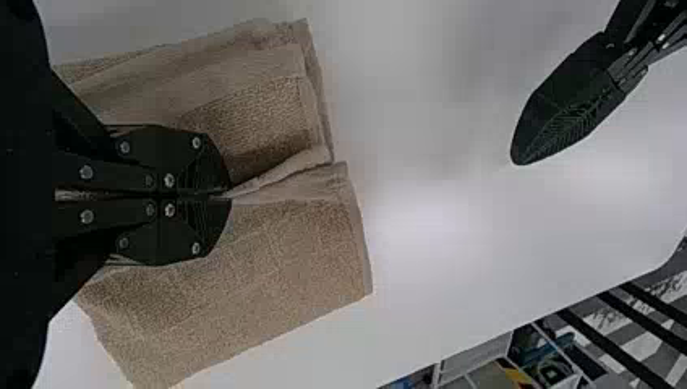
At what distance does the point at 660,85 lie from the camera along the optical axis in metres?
0.41

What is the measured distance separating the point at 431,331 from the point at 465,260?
0.327ft

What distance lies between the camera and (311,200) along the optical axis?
0.809 feet

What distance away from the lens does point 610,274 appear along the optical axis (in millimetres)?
556

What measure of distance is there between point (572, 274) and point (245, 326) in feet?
1.55

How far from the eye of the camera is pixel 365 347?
38.4 cm

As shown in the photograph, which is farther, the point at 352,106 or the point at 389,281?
the point at 389,281

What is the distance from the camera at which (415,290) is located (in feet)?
1.26

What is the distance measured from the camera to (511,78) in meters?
0.32

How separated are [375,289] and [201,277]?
0.589ft

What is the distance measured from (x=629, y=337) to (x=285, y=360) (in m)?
4.21

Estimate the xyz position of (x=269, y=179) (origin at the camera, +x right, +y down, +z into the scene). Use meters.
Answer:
(-0.050, -0.009, 0.224)

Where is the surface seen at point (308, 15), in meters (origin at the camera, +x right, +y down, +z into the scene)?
(-0.027, -0.117, 0.231)

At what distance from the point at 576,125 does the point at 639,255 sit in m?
0.48

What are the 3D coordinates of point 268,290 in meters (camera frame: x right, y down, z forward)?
(-0.059, 0.071, 0.256)

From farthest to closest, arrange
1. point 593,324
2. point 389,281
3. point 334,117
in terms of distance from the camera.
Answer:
1. point 593,324
2. point 389,281
3. point 334,117

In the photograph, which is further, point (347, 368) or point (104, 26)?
point (347, 368)

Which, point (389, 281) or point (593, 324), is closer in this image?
point (389, 281)

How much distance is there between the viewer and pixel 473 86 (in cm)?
30.8

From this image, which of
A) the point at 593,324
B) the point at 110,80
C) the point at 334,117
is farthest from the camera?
the point at 593,324

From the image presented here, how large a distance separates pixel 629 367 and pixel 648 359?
3.11 metres

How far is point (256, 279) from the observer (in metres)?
0.25

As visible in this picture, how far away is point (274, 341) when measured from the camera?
32.6 cm
